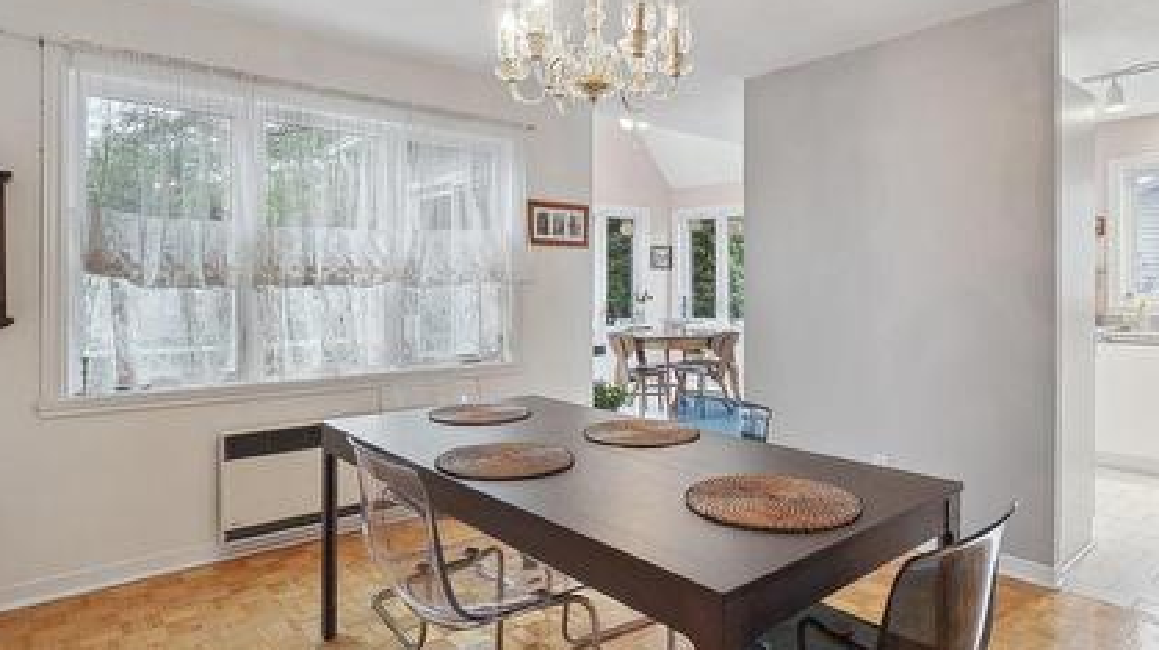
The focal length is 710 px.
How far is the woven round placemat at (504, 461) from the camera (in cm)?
187.4
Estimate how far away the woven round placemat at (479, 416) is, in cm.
252.1
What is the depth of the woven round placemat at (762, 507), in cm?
152.2
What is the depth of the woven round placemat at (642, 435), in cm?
221.1
